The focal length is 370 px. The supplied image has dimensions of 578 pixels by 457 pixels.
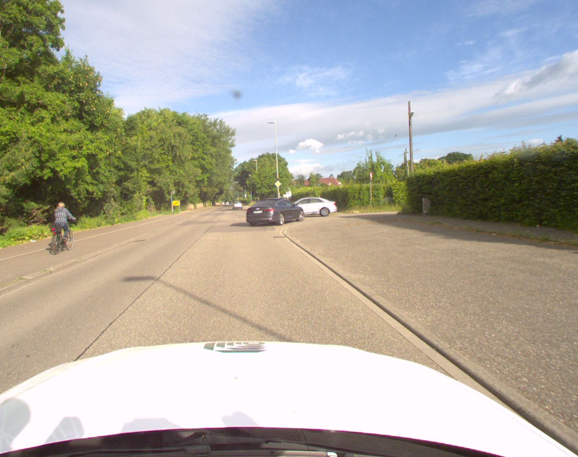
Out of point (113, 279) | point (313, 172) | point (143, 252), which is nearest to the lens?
point (113, 279)

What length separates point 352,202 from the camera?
1187 inches

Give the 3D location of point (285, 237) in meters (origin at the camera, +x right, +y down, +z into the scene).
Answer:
(-0.27, 0.34, 14.90)

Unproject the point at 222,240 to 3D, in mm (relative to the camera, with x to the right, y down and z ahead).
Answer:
(-2574, 434, 13930)

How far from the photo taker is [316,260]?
365 inches

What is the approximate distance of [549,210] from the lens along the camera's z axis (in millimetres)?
11929

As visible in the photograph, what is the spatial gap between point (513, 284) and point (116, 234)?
17.3 m

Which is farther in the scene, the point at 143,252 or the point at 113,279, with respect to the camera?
the point at 143,252

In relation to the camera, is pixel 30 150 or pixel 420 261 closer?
pixel 420 261

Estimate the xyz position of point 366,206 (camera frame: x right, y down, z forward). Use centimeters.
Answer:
(566, -176, 3006)

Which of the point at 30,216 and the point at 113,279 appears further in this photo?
the point at 30,216

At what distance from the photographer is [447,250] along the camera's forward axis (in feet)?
31.0

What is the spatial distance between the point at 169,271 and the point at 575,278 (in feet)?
23.1

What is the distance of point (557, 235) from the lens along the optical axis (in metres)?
10.3

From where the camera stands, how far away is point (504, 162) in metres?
13.5

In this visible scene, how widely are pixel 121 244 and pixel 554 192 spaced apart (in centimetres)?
1430

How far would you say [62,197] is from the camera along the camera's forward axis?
21.1m

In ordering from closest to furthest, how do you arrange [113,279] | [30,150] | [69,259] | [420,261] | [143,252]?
[113,279] < [420,261] < [69,259] < [143,252] < [30,150]

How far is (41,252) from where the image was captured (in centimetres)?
1196

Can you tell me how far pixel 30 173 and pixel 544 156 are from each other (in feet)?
64.2

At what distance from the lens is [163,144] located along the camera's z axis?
51.9 meters

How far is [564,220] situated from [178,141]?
153 feet

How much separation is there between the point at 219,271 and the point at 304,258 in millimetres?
2493
